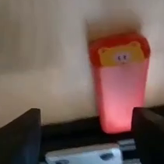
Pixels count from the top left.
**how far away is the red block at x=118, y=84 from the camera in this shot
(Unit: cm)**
11.1 centimetres from the camera.

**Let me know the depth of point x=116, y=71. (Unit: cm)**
10.3 centimetres from the camera.

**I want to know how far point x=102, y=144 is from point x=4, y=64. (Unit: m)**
About 0.082 metres, straight-line.

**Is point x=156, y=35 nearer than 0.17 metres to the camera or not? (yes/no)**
yes

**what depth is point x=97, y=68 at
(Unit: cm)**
Roughly 10.2 centimetres.

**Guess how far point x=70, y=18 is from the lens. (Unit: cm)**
Somewhere near 9.5 centimetres.

